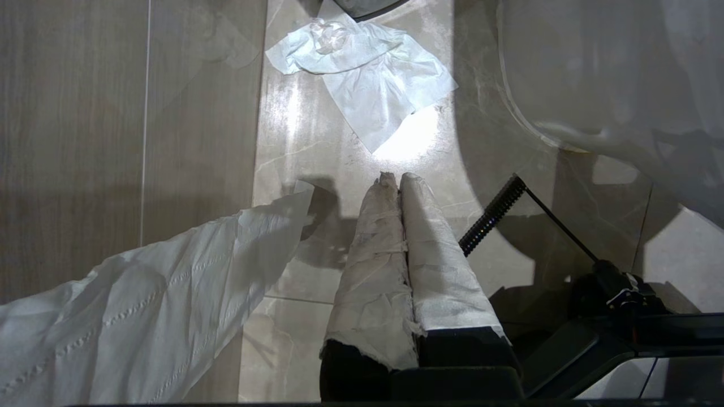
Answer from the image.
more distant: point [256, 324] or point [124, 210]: point [256, 324]
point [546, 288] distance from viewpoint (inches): 24
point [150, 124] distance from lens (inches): 12
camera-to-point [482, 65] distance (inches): 22
